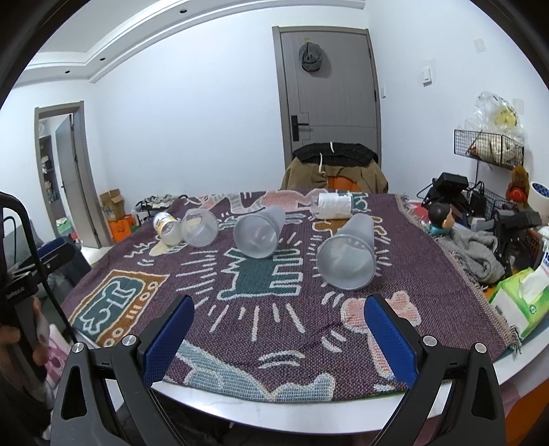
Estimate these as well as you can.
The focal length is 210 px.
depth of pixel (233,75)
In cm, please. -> 148.8 centimeters or so.
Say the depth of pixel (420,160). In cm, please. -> 101.0 centimeters, roughly.
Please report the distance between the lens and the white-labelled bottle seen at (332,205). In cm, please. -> The white-labelled bottle seen at (332,205) sits about 50.4 centimeters away.
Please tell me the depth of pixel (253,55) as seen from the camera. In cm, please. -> Roughly 138.1 centimeters from the viewpoint.
